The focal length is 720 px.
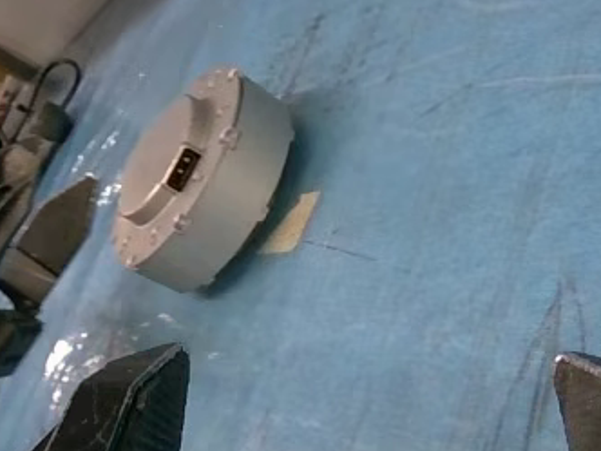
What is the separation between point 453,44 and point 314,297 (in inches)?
3.72

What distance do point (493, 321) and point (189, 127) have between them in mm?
149

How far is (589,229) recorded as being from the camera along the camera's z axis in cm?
15.2

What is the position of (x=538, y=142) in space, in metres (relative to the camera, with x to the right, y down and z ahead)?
(0.059, -0.020, 0.181)

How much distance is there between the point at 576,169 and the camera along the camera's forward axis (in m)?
0.165

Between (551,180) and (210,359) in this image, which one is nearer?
(551,180)

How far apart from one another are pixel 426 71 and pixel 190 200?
3.64 inches

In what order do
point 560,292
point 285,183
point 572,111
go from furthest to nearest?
1. point 285,183
2. point 572,111
3. point 560,292

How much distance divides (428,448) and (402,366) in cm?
2.6

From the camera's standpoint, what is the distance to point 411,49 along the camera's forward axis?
0.262 m

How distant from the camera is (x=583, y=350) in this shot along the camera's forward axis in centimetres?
13.8

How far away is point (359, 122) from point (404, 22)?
0.043 meters

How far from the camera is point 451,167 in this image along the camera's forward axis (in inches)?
8.16

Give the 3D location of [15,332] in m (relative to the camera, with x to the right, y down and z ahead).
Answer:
(-0.119, 0.045, 0.294)

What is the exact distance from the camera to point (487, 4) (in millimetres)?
235

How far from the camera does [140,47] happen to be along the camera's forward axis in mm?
669

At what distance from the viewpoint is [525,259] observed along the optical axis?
163 mm

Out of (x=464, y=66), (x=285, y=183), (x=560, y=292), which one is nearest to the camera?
(x=560, y=292)

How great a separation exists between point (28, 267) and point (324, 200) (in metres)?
0.137

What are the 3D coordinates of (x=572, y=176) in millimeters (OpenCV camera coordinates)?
(62, -11, 165)

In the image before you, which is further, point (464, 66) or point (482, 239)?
point (464, 66)

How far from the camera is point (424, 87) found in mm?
242

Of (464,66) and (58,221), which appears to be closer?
(464,66)
